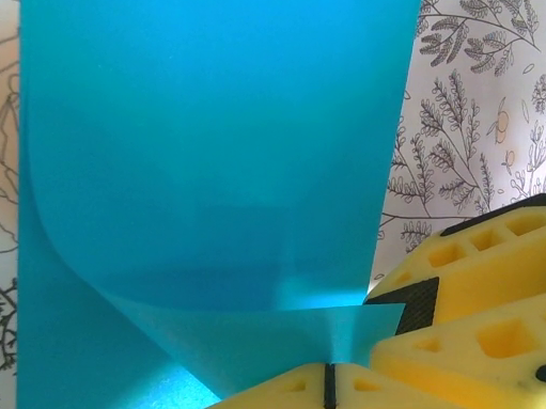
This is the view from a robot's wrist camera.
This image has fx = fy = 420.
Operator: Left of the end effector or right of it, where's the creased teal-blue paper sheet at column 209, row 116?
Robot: left
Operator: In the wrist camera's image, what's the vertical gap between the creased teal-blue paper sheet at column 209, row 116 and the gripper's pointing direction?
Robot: up by 5.4 centimetres
